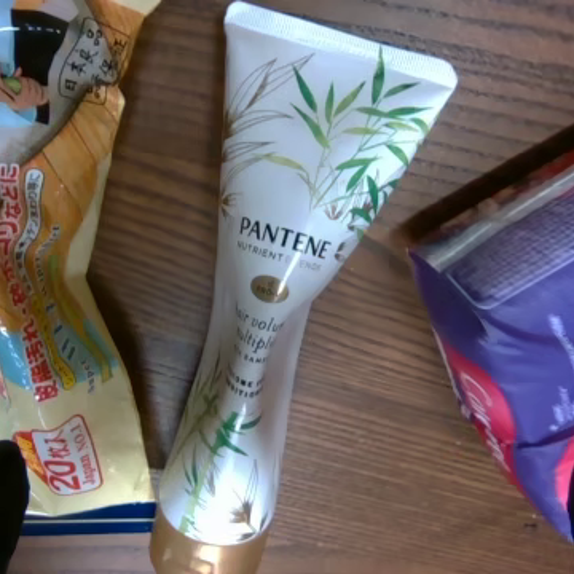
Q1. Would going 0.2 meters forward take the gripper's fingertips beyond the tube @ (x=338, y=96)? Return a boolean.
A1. True

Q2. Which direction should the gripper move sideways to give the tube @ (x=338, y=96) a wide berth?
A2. Left

